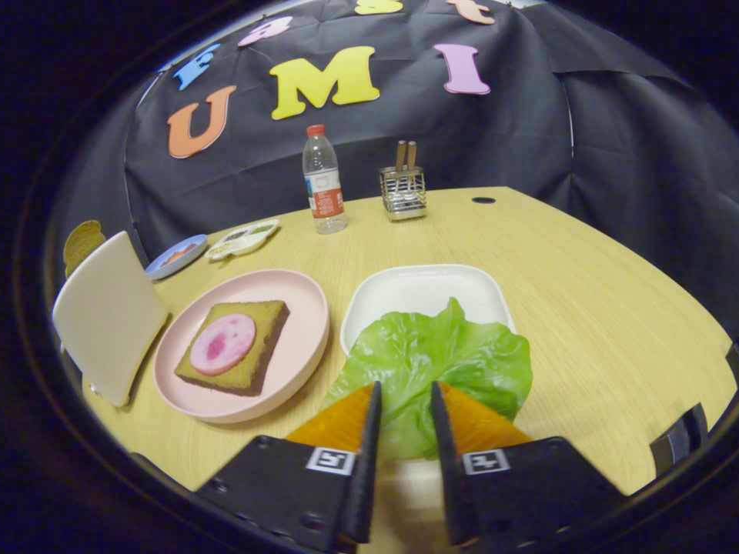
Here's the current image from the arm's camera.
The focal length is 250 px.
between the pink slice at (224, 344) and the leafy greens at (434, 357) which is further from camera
pink slice
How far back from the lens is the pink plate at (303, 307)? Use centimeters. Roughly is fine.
25
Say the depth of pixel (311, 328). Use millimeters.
220
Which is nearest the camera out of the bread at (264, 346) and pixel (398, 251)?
bread at (264, 346)
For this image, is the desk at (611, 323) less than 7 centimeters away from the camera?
no
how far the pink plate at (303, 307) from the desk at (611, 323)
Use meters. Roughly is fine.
0.32
